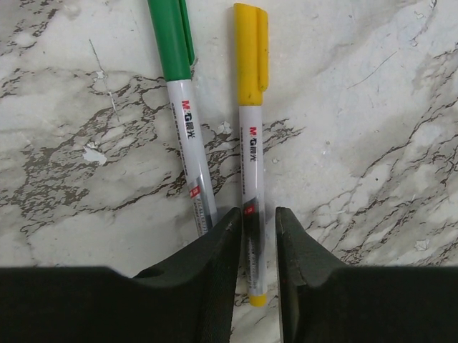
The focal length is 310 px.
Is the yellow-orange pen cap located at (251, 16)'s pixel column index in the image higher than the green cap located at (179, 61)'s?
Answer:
yes
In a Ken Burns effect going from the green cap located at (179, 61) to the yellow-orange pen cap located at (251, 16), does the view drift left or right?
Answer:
right
